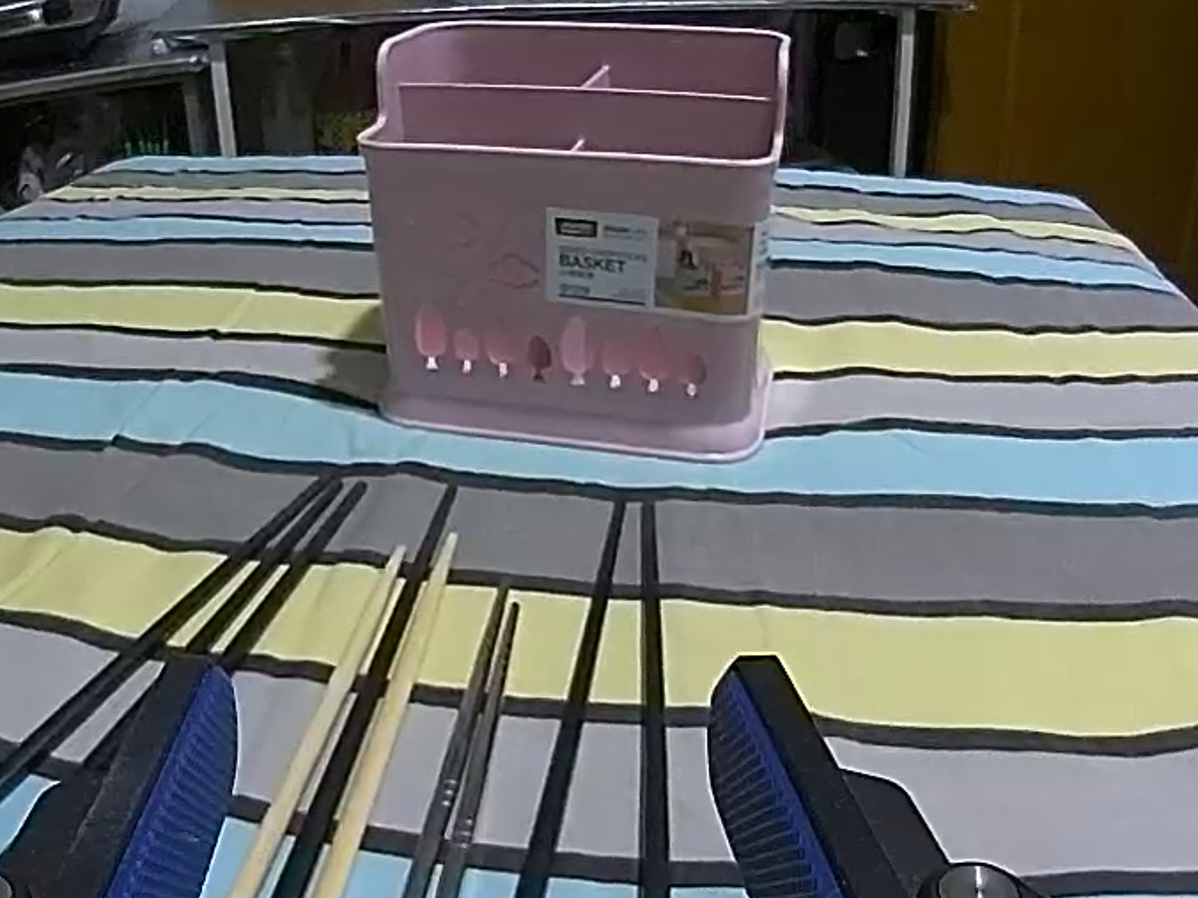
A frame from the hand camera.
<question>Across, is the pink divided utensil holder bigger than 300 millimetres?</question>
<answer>nope</answer>
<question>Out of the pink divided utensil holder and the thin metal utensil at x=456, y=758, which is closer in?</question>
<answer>thin metal utensil</answer>
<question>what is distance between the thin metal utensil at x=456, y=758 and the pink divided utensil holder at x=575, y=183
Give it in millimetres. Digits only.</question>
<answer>190</answer>
